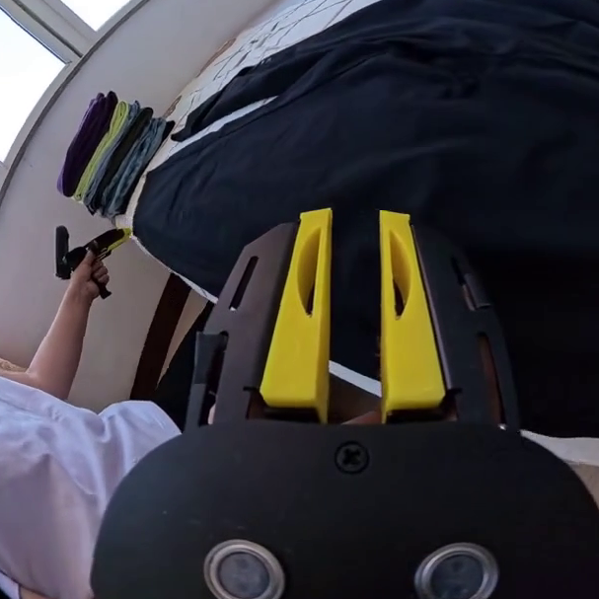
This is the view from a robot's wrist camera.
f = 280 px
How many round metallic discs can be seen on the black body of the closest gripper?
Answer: There are two round metallic discs on it.
Which one is more in the foreground, the spot at pixel (x=516, y=163) or the surface at (x=253, y=113)?
Answer: The spot at pixel (x=516, y=163)
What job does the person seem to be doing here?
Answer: Handling and folding clothes
From this vantage point, how far off is the surface at (x=554, y=218)?
Answer: 9.9 centimeters
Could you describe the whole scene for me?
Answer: A black gripper with yellow jaws is in the foreground, facing a large dark piece of fabric spread over a light patterned surface. A person in a white top holds another gripper at the left, near a stack of folded cloth in purple, yellow-green, black and grey-blue. A bright window is in the upper left corner beside a pale wall.
The spot at pixel (x=516, y=163) and the surface at (x=266, y=172): distance?
Answer: 23.7 centimeters
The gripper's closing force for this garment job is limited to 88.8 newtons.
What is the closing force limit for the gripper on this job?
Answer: 88.8 newtons
